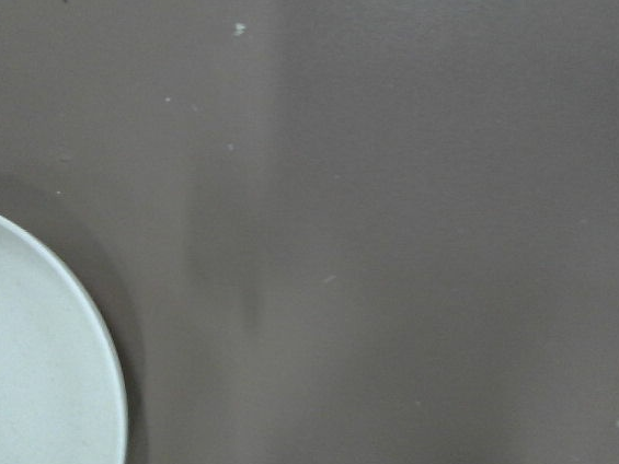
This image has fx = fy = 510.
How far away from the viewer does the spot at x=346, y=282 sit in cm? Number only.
22.3
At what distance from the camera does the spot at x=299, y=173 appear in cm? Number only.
22.5
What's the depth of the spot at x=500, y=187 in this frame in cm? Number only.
21.0
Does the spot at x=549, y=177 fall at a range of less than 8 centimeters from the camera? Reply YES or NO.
NO
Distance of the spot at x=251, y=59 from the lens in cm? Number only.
22.6
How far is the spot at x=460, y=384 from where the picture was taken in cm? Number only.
21.7
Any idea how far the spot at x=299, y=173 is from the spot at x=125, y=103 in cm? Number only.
9.0
